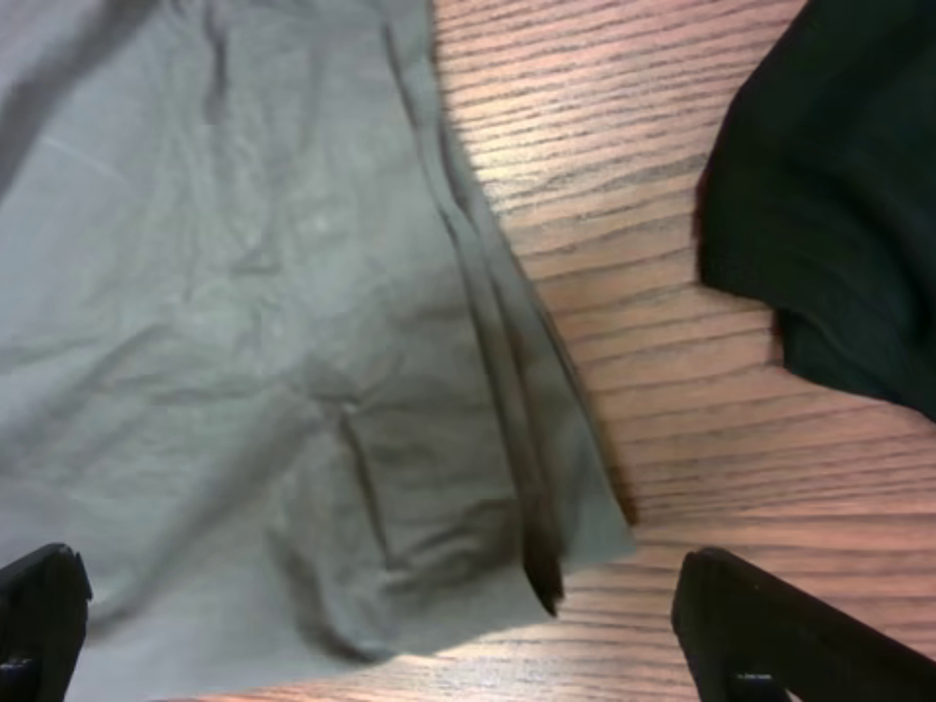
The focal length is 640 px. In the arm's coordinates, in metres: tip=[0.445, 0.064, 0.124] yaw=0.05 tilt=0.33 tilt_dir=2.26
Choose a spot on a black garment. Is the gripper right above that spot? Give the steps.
Black garment: at (857, 194)
Going straight down, the gripper lands at: (456, 387)
Error right in the picture ≈ 0.109 m
Error up in the picture ≈ 0.064 m
Picture right, in the arm's axes = (cos(yaw), sin(yaw)) = (cos(0.05), sin(0.05)) = (0.999, 0.050)
Picture up, in the arm's axes = (-sin(yaw), cos(yaw)) = (-0.050, 0.999)
Move = error right * picture right + error up * picture up = 0.109 * (0.999, 0.050) + 0.064 * (-0.050, 0.999) = (0.106, 0.069) m
New position = tip + move = (0.445, 0.064) + (0.106, 0.069) = (0.551, 0.133) m
Distance to move = sqrt(0.106^2 + 0.069^2) = 0.126 m
Lined up (within 0.02 m)? 0.126 >= 0.02, so no
